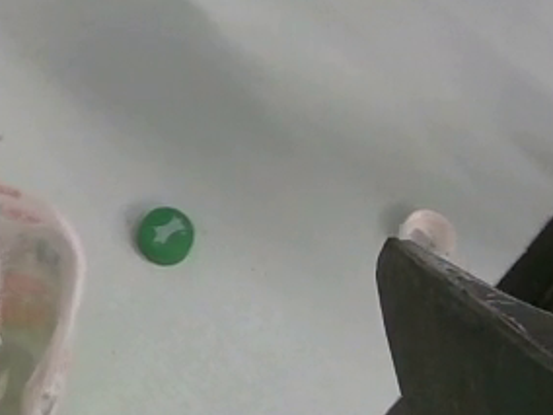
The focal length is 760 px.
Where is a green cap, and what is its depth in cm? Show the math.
Location: (164, 234)
Opposite edges: (165, 207), (165, 265)
Apparent size = 265 − 207 = 58 px
Actual size ≈ 3.1 cm
Depth = focal length × actual size / apparent size = 760 × 3.1 / 58 = 40.6 cm
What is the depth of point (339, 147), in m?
0.46
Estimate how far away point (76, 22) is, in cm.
46.9
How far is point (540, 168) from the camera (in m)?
0.48
